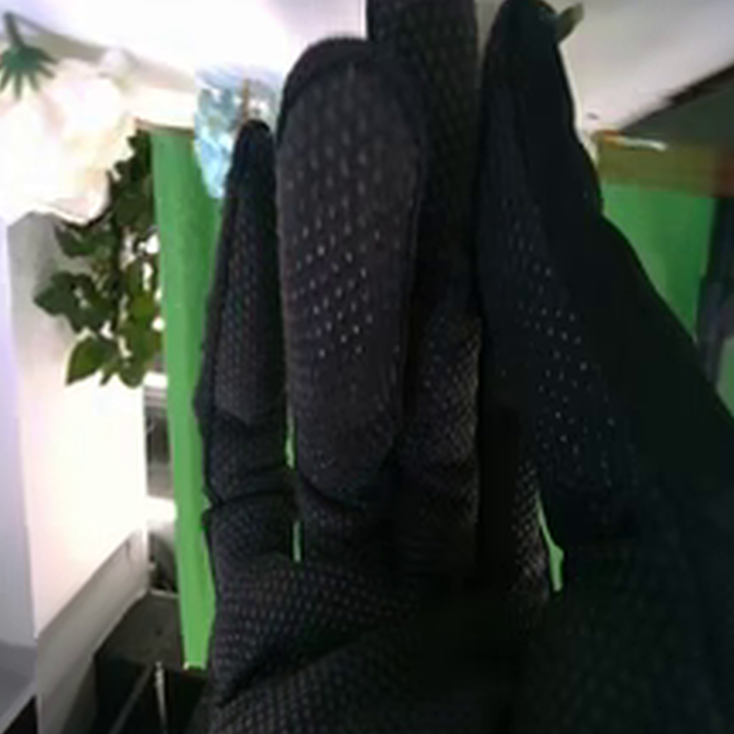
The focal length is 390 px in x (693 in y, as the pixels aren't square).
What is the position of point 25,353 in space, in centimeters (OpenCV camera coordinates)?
(-215.3, -4.8, 242.1)

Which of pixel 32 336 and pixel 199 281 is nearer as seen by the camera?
pixel 199 281

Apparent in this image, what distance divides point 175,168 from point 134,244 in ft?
6.154

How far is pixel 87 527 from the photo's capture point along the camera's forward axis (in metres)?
2.982

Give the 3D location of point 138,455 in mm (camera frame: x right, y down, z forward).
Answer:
(-2038, 445, 3430)

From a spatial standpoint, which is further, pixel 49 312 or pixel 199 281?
pixel 49 312

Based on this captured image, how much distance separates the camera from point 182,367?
50.69 inches

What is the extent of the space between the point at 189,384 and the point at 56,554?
228.6 centimetres

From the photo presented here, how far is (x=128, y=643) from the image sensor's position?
3146 millimetres

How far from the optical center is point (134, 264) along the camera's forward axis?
9.025ft

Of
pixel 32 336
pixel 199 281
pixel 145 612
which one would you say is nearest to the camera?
pixel 199 281

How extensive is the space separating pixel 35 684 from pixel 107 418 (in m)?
1.099

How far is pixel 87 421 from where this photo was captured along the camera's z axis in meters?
2.878

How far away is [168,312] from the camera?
50.02 inches

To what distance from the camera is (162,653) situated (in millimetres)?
3016

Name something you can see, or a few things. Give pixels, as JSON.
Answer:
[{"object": "pale blue flower", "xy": [220, 124]}, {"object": "white flower", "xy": [59, 134]}]

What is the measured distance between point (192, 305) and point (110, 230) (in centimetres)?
179.0

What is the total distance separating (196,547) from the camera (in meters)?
1.414
